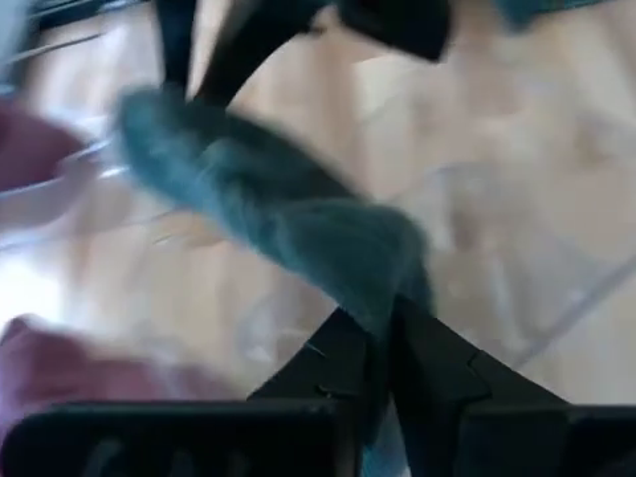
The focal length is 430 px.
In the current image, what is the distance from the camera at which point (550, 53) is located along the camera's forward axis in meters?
0.390

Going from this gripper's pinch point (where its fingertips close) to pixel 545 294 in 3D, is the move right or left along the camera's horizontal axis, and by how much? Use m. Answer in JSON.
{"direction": "right", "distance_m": 0.145}

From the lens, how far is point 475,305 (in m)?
0.304

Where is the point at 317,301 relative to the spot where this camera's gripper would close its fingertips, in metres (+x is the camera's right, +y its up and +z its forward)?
(-0.017, -0.029, 0.230)

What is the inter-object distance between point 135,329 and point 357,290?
32.8 cm

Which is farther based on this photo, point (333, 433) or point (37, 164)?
point (37, 164)

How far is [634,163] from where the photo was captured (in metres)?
0.321

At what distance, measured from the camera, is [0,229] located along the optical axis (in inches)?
17.22

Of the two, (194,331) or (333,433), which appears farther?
(194,331)

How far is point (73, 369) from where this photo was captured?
35.1 cm

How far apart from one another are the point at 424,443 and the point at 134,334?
13.53 inches

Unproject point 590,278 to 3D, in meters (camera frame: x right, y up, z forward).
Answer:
(0.194, -0.029, 0.292)

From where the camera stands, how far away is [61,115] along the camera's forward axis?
1.736 feet

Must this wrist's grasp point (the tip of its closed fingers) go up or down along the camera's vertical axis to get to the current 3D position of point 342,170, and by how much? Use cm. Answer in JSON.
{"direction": "up", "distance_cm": 8.2}

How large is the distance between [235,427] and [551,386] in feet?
0.968

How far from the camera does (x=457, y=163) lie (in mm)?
361

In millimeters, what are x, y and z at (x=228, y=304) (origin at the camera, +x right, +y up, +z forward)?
(-73, -54, 357)

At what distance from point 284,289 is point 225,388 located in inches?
3.41

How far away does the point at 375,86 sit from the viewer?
0.426m

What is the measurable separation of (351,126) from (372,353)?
1.157ft

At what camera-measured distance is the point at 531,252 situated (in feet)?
1.020

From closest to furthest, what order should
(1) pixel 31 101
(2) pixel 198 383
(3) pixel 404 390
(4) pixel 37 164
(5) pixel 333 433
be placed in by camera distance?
(5) pixel 333 433 < (3) pixel 404 390 < (2) pixel 198 383 < (4) pixel 37 164 < (1) pixel 31 101

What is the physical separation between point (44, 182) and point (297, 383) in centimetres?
43.5

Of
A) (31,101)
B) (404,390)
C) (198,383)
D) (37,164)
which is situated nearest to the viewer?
(404,390)

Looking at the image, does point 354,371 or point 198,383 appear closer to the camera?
point 354,371

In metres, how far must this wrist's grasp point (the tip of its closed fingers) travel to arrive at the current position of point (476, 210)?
0.258

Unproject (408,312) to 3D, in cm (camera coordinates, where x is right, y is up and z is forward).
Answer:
(1.9, -1.6, 9.0)
